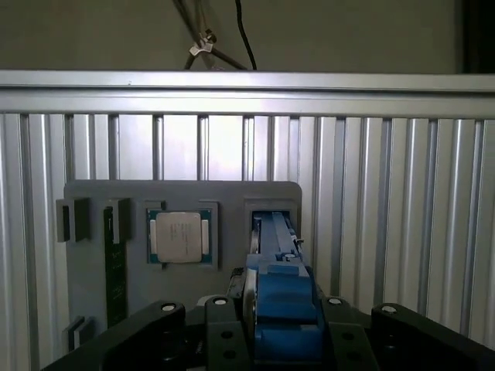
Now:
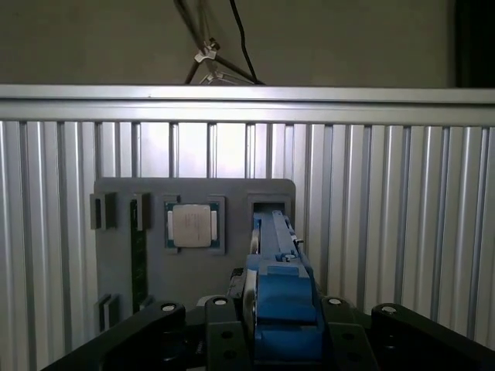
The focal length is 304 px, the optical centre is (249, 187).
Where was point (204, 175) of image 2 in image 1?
[194, 178]
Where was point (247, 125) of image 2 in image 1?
[245, 118]
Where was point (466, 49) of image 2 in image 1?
[475, 44]
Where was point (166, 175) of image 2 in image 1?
[149, 178]
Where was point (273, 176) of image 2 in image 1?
[275, 179]
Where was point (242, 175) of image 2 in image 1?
[239, 178]
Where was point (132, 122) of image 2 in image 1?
[109, 115]
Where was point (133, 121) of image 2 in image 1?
[110, 114]
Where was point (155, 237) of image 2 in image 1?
[136, 250]
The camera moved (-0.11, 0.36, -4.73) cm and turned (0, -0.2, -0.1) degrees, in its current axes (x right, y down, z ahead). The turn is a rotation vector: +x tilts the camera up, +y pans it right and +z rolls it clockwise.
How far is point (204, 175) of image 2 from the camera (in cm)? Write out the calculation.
Same point in image 1: (194, 178)
Lens distortion: small
Corrected for the turn = (194, 178) rotated by (0, 0.2, 0.1) degrees = (195, 178)
Parallax in x = 195 − 204 = -9 px, too small to triangulate
Estimated depth ≈ 31.1 cm
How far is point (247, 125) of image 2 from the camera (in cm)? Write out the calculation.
Same point in image 1: (245, 118)
Lens distortion: small
Corrected for the turn = (245, 118) rotated by (0, 0.2, 0.1) degrees = (246, 118)
Parallax in y = 118 − 125 = -7 px, too small to triangulate
Estimated depth ≈ 31.0 cm
